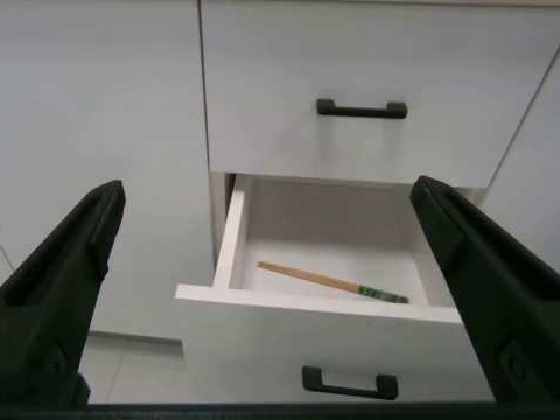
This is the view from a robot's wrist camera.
[request] the surface at (235, 120) vs the surface at (414, 272), which is further away
[reply] the surface at (414, 272)
[request] the surface at (545, 56) vs the surface at (159, 341), which is further away
[reply] the surface at (159, 341)
[request] What's the z-distance of the surface at (410, 128) from the camera? I need it in mm.
[reply] 470 millimetres
